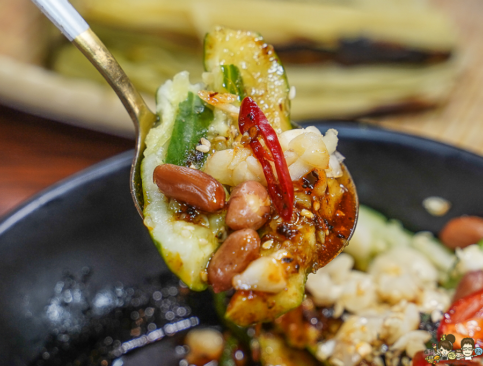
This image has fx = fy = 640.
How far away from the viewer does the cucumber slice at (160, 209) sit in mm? 123
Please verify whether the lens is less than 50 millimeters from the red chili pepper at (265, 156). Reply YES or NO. NO
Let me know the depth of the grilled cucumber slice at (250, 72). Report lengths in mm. 141
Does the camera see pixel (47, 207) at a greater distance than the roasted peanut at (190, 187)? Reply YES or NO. YES
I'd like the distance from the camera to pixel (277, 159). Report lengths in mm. 118
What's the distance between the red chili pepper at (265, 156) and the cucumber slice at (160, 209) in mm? 23
